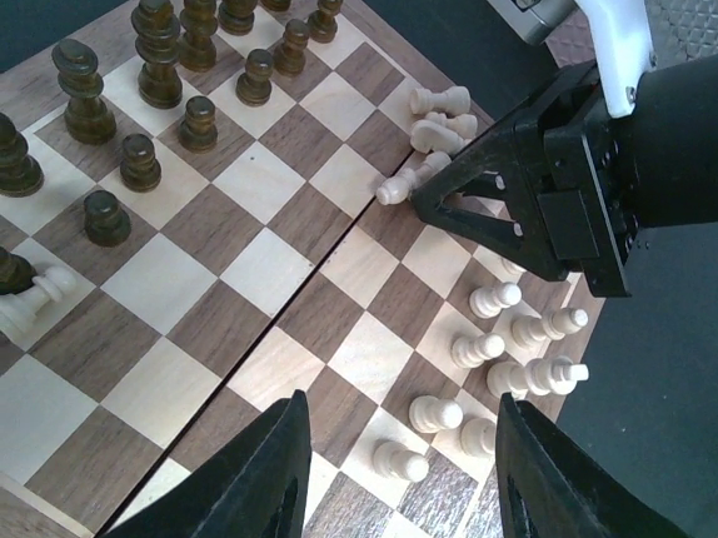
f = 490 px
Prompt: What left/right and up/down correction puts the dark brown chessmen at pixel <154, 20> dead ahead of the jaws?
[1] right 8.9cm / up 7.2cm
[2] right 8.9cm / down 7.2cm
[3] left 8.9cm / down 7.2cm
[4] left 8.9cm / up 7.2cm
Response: 4

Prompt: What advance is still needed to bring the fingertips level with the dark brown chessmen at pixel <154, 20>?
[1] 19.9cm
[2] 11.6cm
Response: 2

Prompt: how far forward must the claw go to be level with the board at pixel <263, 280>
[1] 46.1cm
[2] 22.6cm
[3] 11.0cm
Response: 3

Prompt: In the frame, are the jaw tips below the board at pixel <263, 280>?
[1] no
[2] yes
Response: 2

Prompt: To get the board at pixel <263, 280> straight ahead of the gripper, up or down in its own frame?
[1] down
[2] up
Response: 1

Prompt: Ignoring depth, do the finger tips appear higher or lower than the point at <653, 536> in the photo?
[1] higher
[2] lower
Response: 1

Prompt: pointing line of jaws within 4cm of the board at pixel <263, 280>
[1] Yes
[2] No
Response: 2

